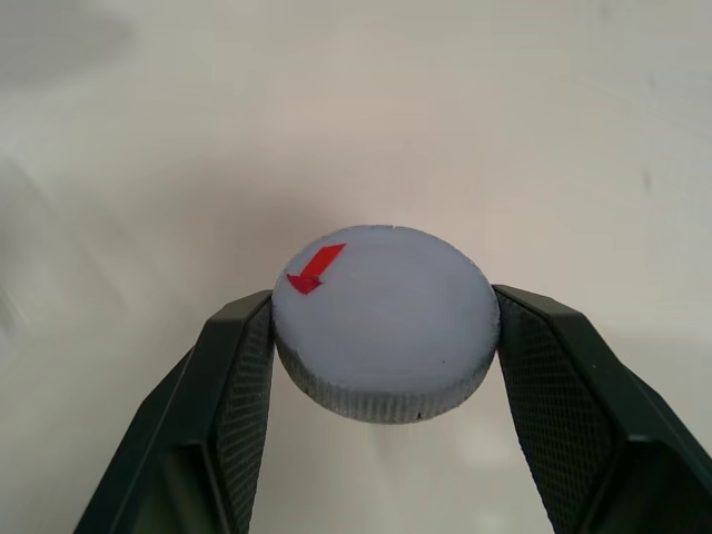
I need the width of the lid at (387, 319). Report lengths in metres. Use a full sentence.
The true width of the lid at (387, 319) is 0.046 metres.
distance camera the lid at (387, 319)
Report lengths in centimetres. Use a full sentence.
Along the camera's viewing axis, the lid at (387, 319) is 8.6 centimetres out.
